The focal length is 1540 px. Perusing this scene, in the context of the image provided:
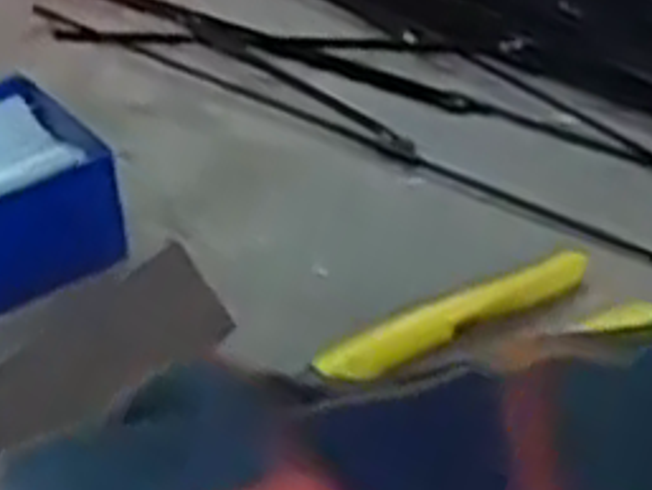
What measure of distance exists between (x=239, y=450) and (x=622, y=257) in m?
0.28

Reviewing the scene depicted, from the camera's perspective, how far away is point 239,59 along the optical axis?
687 mm

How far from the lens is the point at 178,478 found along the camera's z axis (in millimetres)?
293

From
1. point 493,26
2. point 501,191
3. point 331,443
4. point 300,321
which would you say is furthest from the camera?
point 493,26

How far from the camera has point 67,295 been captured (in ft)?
1.77

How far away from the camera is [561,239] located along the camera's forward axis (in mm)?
555

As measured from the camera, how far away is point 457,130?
62.7 cm

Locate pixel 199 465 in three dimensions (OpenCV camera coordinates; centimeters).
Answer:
(-2.4, 4.2, 29.3)

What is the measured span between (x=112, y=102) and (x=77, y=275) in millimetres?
132

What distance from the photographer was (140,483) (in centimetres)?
29.5

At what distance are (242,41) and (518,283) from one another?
0.24m

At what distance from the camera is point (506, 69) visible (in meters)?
0.65

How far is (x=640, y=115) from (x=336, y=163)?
120mm

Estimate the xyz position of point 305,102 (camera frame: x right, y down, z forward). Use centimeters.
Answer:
(-0.9, -6.0, 64.7)

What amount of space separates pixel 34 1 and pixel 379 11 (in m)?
0.18

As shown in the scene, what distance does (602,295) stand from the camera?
1.707ft

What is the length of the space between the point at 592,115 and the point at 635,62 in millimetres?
30

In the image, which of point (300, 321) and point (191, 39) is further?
point (191, 39)

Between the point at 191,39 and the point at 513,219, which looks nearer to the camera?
the point at 513,219

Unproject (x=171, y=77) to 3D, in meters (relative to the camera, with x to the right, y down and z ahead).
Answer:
(-0.068, -0.074, 0.677)

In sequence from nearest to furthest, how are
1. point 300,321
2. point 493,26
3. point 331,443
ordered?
point 331,443 < point 300,321 < point 493,26

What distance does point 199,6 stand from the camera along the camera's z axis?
2.490 feet
